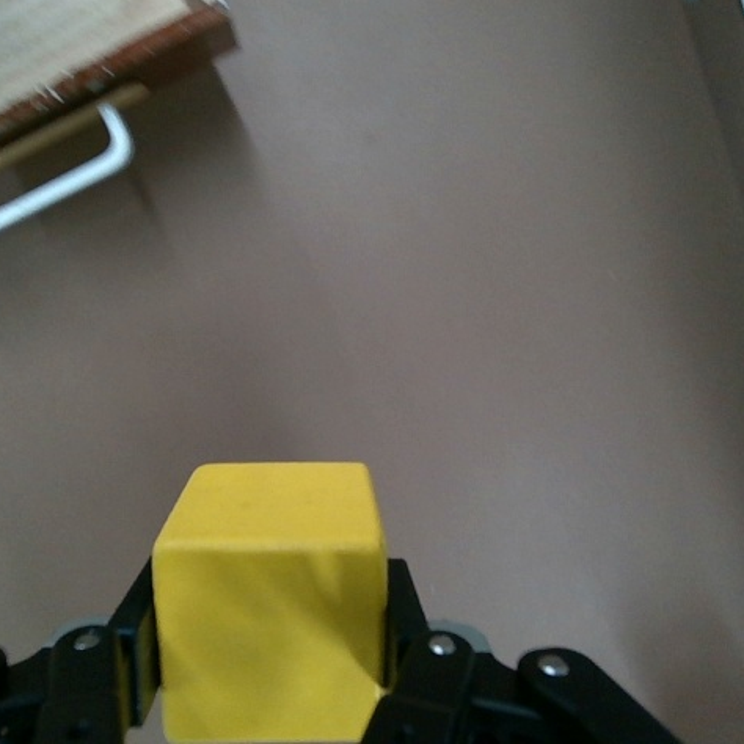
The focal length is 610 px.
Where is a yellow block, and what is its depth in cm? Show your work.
Position in the image: (267, 559)
Edge pixels: (156, 602), (385, 602)
Apparent size = 385 - 156 = 229 px
Physical size ≈ 4.9 cm
Depth = focal length · physical size / apparent size = 610 · 4.9 / 229 = 13.1 cm
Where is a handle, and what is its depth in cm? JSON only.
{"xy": [110, 162], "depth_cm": 33.6}
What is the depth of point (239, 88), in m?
0.467
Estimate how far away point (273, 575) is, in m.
0.126
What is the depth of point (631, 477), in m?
0.543
